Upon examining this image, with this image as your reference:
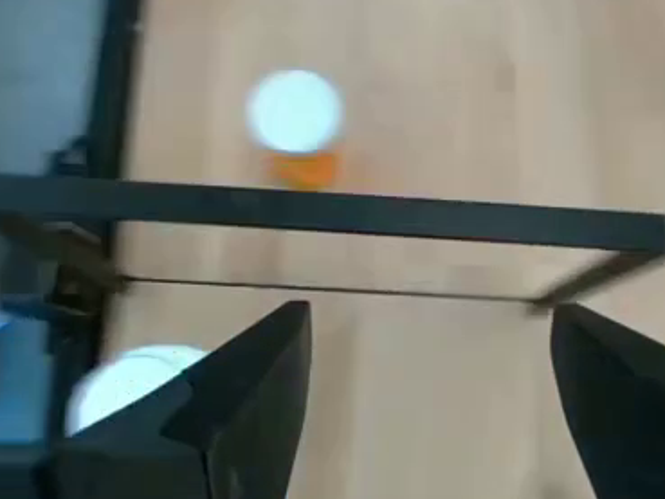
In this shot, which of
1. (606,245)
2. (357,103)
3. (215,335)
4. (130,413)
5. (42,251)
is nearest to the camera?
(130,413)

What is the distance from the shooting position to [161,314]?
0.934 feet

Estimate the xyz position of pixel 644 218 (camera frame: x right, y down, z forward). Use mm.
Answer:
(85, -8, 152)

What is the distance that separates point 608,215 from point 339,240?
0.200 m

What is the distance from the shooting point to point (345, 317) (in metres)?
0.282

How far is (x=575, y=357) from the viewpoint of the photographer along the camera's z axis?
92mm

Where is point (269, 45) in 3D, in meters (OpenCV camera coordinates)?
(-0.040, -0.131, 0.375)

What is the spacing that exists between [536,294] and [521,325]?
0.056m

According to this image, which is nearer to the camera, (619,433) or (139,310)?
(619,433)

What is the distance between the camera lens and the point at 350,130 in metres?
0.358

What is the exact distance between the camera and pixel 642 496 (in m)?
0.074

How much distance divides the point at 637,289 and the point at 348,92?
21.0 cm

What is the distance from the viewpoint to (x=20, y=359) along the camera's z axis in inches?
39.08

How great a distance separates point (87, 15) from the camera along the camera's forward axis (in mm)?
1201

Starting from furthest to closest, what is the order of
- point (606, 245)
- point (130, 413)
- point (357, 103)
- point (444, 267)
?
point (357, 103), point (444, 267), point (606, 245), point (130, 413)

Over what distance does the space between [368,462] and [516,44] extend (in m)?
0.275

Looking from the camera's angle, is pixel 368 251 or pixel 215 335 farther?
pixel 368 251

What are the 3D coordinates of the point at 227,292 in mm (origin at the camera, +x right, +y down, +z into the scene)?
(-50, 21, 289)

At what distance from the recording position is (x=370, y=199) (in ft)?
0.508

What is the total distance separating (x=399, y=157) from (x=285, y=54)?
3.95 inches

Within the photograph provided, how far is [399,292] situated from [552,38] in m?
0.200

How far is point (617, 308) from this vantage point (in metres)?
0.324

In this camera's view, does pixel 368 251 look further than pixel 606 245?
Yes
